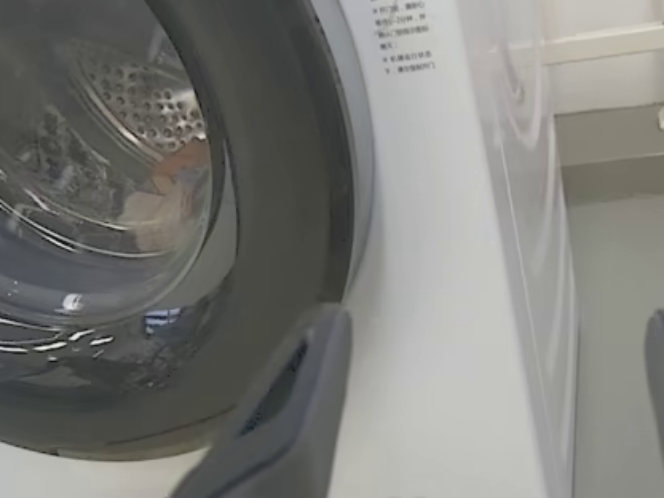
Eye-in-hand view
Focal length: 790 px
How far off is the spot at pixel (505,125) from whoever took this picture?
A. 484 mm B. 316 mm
A
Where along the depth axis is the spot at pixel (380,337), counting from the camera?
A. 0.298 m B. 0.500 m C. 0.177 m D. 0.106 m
B
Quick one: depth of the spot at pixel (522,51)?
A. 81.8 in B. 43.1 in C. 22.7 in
C
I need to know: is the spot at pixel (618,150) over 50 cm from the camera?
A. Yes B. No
A
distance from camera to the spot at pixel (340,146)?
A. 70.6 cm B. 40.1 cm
B
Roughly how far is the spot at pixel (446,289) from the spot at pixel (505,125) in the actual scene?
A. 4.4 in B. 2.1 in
A
